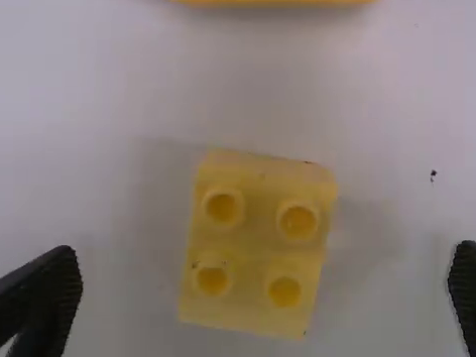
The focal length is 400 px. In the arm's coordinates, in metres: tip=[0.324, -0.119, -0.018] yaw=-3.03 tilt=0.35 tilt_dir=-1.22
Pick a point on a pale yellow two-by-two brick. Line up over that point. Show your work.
Pale yellow two-by-two brick: at (255, 253)
Going straight down, the gripper lands at: (265, 265)
Error right in the picture: about -0.002 m
Error up in the picture: about 0.005 m
Picture right, in the arm's axes = (cos(yaw), sin(yaw)) = (cos(-3.03), sin(-3.03)) = (-0.994, -0.111)
Picture up, in the arm's axes = (-sin(yaw), cos(yaw)) = (0.111, -0.994)
Move = error right * picture right + error up * picture up = -0.002 * (-0.994, -0.111) + 0.005 * (0.111, -0.994) = (0.003, -0.005) m
Target = tip + move = (0.324, -0.119) + (0.003, -0.005) = (0.327, -0.124) m
Length of the move = sqrt(0.003^2 + (-0.005)^2) = 0.006 m
Lined up before moving (within 0.02 m)? 0.006 < 0.02, so yes
